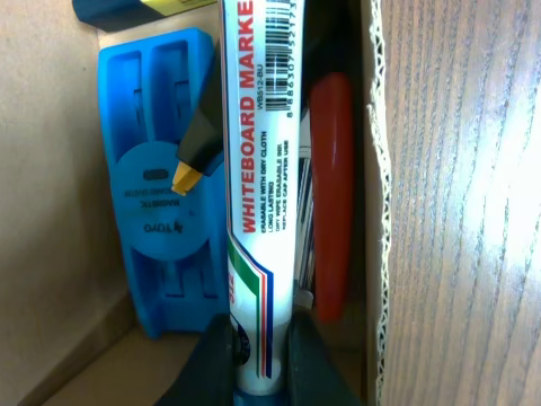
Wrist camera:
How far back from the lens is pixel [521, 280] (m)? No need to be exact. 0.16 m.
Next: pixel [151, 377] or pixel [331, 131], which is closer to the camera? Pixel [331, 131].
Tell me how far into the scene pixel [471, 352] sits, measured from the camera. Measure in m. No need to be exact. 0.17 m.
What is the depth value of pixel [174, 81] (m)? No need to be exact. 0.16 m.
